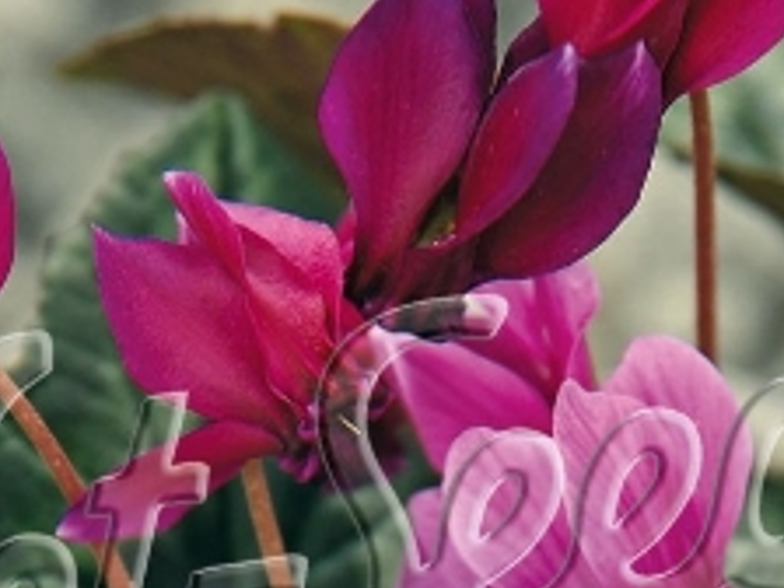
Of pixel (600,75) and pixel (362,586), the one in front from the camera's view is pixel (600,75).
The pink cyclamen flower seen at (477,138) has a depth from the camera of 13.0 inches.
The range from the camera to pixel (687,516) is 13.6 inches.
Pixel (512,544) has a depth from the camera of 13.4 inches.
Between pixel (687,516) and the pink cyclamen flower seen at (477,138), the distance is 1.5 inches.
Measured in 3D, the distance from pixel (362,586) to pixel (600,75) is 3.3 inches.
